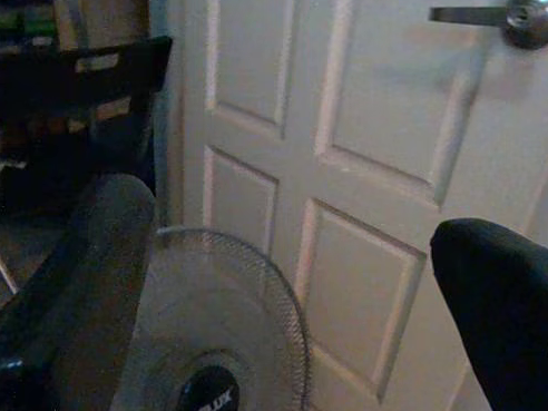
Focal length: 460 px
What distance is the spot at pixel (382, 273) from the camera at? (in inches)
It's roughly 28.5 inches from the lens.
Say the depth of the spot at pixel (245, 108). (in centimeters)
About 84.0 centimeters.
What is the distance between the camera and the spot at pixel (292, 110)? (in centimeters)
76.0 centimeters or so.
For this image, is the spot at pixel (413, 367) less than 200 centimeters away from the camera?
yep
